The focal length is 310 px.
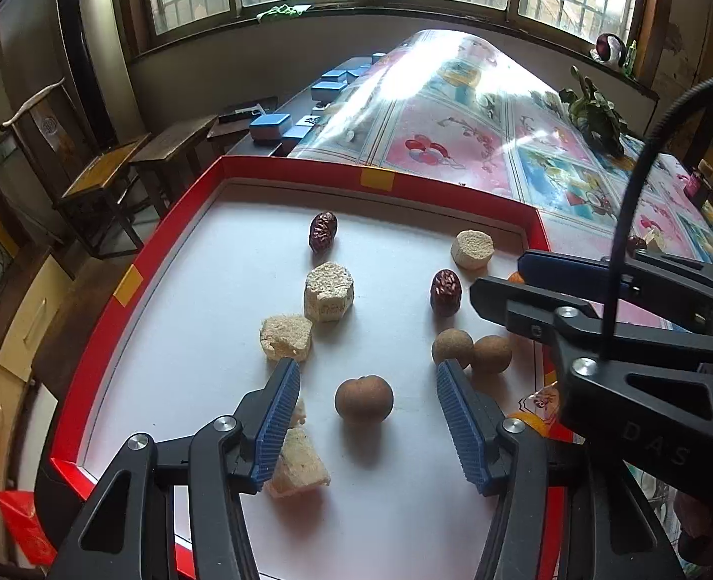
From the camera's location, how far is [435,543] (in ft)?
0.343

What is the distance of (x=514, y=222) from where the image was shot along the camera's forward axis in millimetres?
214

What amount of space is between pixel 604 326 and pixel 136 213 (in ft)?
6.477

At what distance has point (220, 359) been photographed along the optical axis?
6.18 inches

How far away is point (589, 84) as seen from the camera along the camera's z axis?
344 millimetres

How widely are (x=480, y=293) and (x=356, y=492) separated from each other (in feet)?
0.346

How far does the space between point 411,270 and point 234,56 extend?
149.6 cm

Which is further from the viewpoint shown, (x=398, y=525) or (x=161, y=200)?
(x=161, y=200)

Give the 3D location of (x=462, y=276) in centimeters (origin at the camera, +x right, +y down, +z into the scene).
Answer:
(6.9, -0.9, 19.3)

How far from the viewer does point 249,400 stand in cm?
9.0

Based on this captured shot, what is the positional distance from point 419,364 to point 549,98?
0.573 m

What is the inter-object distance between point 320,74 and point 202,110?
2.225 feet

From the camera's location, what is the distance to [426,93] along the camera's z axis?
0.311 m

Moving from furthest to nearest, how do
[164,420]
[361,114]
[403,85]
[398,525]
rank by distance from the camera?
[403,85], [361,114], [164,420], [398,525]

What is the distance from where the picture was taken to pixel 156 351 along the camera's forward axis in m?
0.157

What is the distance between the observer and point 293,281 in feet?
0.615

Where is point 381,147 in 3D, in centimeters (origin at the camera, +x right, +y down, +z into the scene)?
(2.3, -13.6, 27.2)

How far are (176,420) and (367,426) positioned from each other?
0.102m

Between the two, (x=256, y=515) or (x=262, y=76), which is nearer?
(x=256, y=515)

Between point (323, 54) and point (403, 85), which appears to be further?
point (323, 54)

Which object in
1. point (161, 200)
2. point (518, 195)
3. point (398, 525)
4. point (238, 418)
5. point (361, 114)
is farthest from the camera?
point (161, 200)

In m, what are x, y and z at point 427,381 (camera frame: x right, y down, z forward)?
(0.036, 0.047, 0.152)

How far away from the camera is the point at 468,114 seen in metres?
0.313
